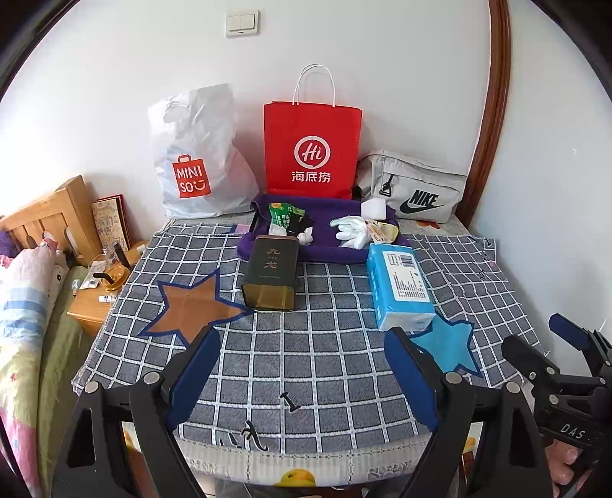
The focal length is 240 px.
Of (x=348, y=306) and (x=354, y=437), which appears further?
(x=348, y=306)

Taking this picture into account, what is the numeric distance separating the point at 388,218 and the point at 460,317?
0.980 ft

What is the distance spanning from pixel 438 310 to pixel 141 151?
0.909 meters

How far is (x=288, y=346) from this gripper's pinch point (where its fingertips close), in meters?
0.214

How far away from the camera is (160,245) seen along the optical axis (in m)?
0.462

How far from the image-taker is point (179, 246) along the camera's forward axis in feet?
1.546

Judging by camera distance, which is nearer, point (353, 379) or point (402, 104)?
point (353, 379)

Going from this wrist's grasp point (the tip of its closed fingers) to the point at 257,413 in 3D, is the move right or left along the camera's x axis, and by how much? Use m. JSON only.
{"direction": "left", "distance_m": 0.057}

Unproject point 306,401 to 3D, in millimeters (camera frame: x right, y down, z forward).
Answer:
(6, 175, 269)

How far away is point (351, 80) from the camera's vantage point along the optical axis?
480 mm

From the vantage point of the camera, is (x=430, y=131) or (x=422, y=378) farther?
(x=430, y=131)

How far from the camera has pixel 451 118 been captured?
0.533 metres

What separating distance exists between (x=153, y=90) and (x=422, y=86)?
2.585ft

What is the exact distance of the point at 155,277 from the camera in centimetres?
39.8

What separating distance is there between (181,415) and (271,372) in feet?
0.818

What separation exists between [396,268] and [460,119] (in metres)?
0.628

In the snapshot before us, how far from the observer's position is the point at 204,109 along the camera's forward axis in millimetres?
360

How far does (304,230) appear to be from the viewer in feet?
1.701

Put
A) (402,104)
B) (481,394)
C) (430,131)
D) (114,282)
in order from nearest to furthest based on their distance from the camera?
1. (481,394)
2. (114,282)
3. (402,104)
4. (430,131)

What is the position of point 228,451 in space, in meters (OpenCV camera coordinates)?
(-0.090, 0.226, 0.211)

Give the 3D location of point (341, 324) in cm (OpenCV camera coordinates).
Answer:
(6.2, 9.2, 36.4)

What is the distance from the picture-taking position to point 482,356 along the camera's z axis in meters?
0.303

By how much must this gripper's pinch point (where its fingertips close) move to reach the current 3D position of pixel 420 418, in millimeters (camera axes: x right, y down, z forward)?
(43, 20, -66)

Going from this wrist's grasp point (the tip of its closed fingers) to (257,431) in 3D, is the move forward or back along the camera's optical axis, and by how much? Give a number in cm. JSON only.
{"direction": "forward", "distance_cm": 10.2}

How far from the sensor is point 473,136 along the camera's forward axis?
22.26 inches

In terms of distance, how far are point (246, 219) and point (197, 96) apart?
1.049 ft

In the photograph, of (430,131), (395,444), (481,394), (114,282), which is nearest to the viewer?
(481,394)
